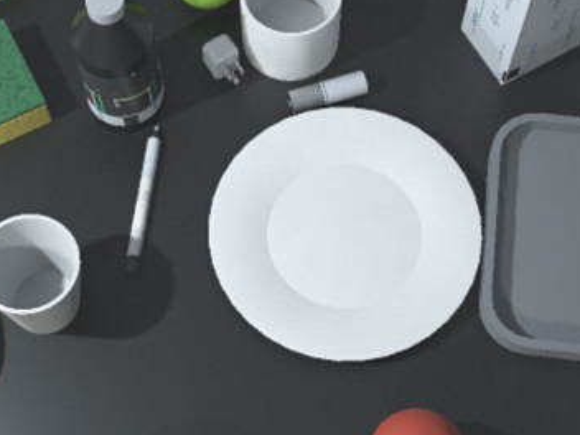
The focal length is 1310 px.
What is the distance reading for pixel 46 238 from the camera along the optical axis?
3.518 ft

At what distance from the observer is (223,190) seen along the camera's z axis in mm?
1140

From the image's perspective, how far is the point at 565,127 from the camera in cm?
117.0

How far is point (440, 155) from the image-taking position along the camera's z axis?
1154 millimetres

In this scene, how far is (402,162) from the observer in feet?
3.80

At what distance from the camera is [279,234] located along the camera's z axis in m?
1.14

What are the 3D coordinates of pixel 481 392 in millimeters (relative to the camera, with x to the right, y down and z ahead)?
(159, 145, 1088)

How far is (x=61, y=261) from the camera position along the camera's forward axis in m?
1.10

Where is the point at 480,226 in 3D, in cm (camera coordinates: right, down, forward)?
(16.3, 0.8, 112.8)

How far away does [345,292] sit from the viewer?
1.12 meters

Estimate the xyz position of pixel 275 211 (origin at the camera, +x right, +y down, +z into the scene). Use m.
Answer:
(-0.012, -0.005, 1.145)

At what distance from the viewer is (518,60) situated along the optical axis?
3.821 ft

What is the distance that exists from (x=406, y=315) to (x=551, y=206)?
6.58 inches
